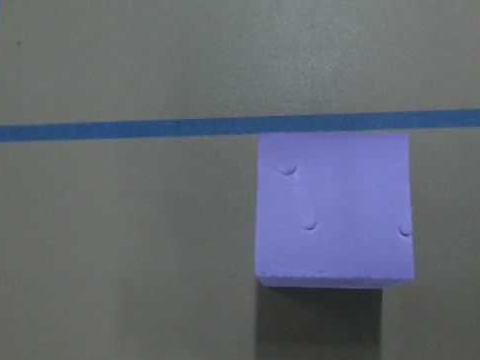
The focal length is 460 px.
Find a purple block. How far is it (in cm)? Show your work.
Pixel: (334, 190)
Endpoints: (257, 210), (411, 210)
Span in pixels = 411 − 257 = 154 px
Physical span ≈ 5.6 cm
Depth = focal length × physical span ÷ span in pixels = 460 × 5.6 ÷ 154 = 16.7 cm
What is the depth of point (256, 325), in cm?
21.0
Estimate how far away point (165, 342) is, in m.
0.21
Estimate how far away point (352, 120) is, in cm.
22.7
